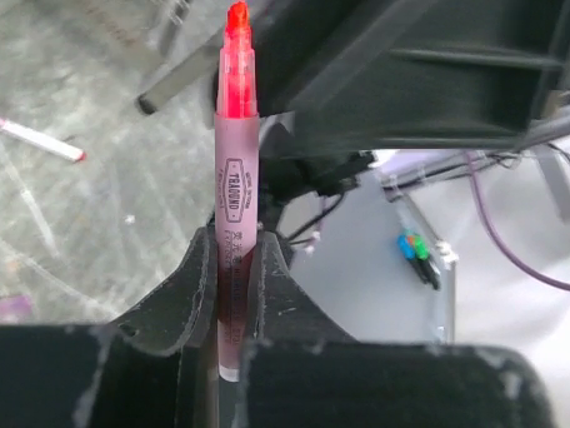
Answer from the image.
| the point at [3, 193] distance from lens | 0.363 m |
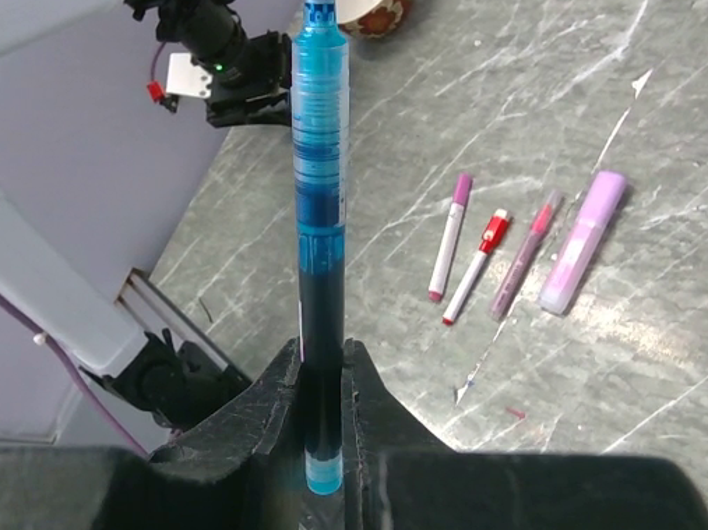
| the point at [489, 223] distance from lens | 0.486 m |
